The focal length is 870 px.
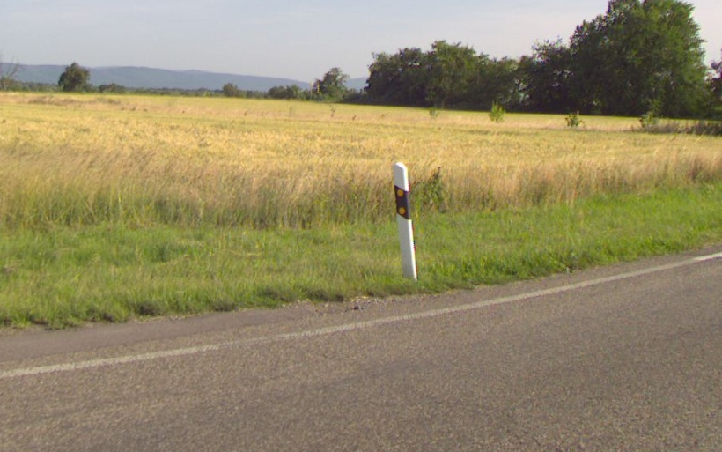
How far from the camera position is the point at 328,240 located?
34.3 feet

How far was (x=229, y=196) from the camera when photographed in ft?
40.5

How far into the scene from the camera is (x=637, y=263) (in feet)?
30.7

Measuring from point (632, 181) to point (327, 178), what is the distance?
568cm

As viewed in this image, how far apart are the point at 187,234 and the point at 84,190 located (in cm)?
170

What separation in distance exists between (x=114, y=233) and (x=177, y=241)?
114 centimetres

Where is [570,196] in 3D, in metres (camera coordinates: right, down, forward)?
(3.41, -0.52, 15.15)

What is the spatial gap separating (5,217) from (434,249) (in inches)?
218

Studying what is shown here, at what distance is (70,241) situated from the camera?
993 cm

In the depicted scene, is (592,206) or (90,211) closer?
(90,211)

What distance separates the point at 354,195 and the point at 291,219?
115 cm

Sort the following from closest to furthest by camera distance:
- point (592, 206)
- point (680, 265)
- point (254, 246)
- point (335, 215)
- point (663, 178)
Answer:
point (680, 265) < point (254, 246) < point (335, 215) < point (592, 206) < point (663, 178)

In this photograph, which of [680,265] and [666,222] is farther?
[666,222]

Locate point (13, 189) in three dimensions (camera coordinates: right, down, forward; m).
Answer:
(-4.69, -0.43, 11.33)

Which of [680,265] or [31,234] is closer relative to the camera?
[680,265]

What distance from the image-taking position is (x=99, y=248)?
30.6ft

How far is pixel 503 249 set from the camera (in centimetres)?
909

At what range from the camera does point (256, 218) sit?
12.1 metres

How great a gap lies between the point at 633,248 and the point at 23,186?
7.58 m

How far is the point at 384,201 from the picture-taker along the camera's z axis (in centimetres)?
1305

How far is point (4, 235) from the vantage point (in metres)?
10.4

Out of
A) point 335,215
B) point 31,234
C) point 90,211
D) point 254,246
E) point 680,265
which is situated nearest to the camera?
point 680,265

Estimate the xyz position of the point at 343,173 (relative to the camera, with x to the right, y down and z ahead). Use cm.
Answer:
(-29, -81, 1400)
